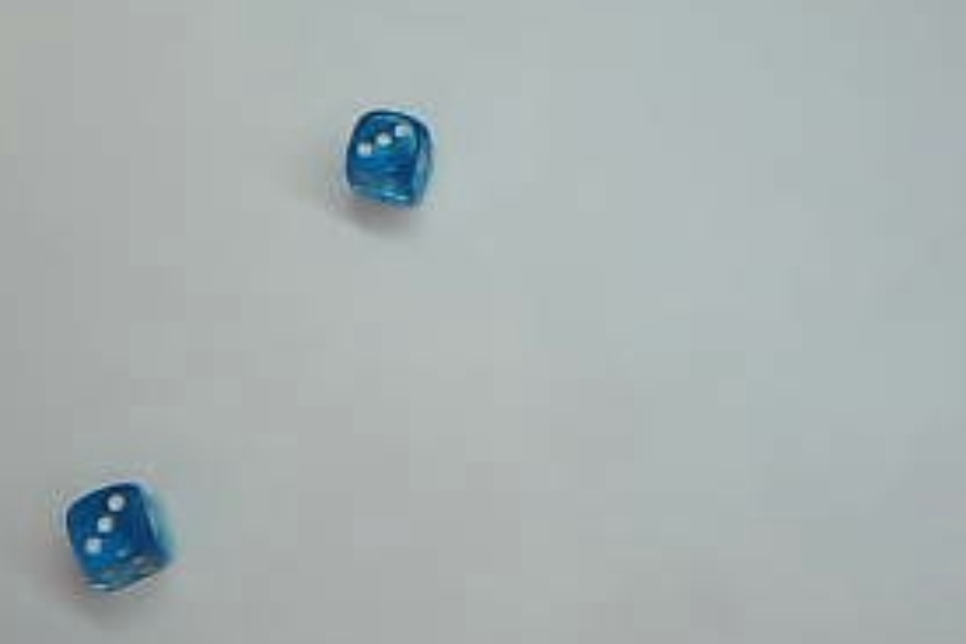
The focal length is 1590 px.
Looking at the gripper camera image, is the blue die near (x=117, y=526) narrower than 3 centimetres? True or false? -> True.
Tell me which way the blue die should move sideways to be centred in the frame. -> right
